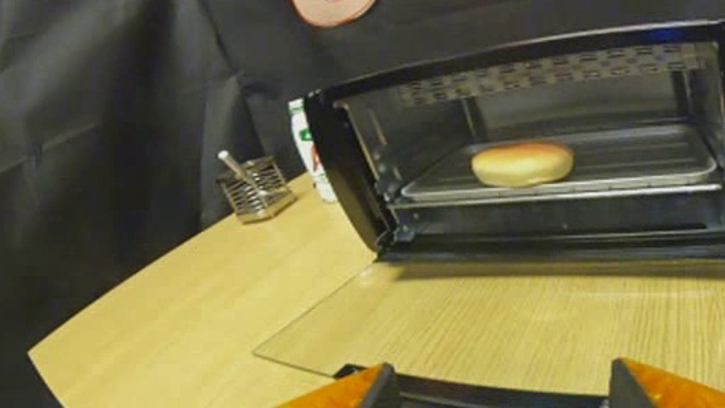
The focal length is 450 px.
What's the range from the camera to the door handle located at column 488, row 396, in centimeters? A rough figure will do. 17 cm
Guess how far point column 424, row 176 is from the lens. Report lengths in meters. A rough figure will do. 0.39 m
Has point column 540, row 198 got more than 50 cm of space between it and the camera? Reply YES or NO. NO
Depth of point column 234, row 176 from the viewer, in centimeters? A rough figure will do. 79 cm
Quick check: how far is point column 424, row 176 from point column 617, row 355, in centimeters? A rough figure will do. 24 cm
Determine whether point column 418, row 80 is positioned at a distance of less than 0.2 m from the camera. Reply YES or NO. NO
